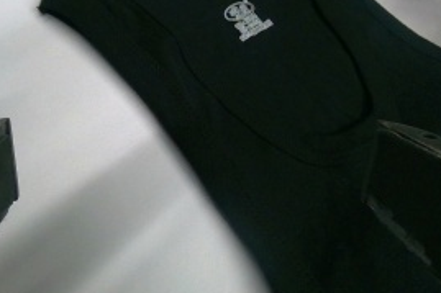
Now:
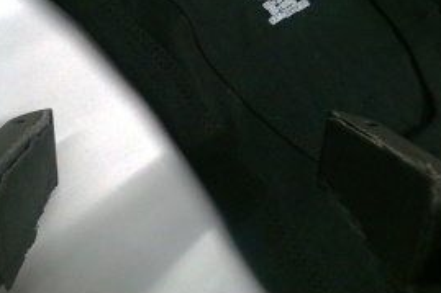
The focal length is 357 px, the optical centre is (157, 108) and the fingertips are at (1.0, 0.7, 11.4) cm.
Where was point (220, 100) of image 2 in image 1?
[202, 100]
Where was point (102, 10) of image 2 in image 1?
[110, 34]
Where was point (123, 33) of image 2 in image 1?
[127, 51]
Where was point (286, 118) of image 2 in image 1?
[252, 114]
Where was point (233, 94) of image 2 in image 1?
[212, 96]
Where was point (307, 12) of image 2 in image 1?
[270, 30]
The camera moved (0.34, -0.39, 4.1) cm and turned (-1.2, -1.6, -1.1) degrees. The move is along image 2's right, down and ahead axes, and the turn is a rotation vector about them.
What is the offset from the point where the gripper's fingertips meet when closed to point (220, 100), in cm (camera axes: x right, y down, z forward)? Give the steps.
In image 1: (202, 100)
Lens distortion: small
Without the rotation = (202, 100) rotated by (1.2, 1.6, 1.1) degrees = (212, 93)
Disparity in x = 212 - 220 = -8 px, too small to triangulate
Depth by eye ≈ 13.3 cm
Right of the camera = (x - centre x) * depth / focal length = (220 - 157) * 13.3 / 357 = 2.3 cm
Down from the camera = (y - centre y) * depth / focal length = (100 - 108) * 13.3 / 357 = -0.3 cm
From the fingertips = (right, down, depth) - fingertips = (2.3, -0.3, 13.3) - (1.0, 0.7, 11.4) = (1.3, -1.0, 1.9) cm
Between the fingers? no
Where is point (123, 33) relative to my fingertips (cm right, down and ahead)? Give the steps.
In image 1: (127, 51)
Lens distortion: small
Without the rotation = (127, 51) rotated by (1.2, 1.6, 1.1) degrees = (138, 43)
Disparity in x = 138 - 123 = 15 px
Pixels from centre = 138 - 157 = -19 px
Depth = (focal length * move right - pixels from centre * move ahead) / disparity = (357 * 0.34 - (-19) * 4.1) / 15 = (121.38 - (-77.9)) / 15 = 199.28 / 15 = 13.3 cm
Right of the camera = (x - centre x) * depth / focal length = (123 - 157) * 13.3 / 357 = -1.3 cm
Down from the camera = (y - centre y) * depth / focal length = (33 - 108) * 13.3 / 357 = -2.8 cm
From the fingertips = (right, down, depth) - fingertips = (-1.3, -2.8, 13.3) - (1.0, 0.7, 11.4) = (-2.3, -3.5, 1.9) cm
Between the fingers? no
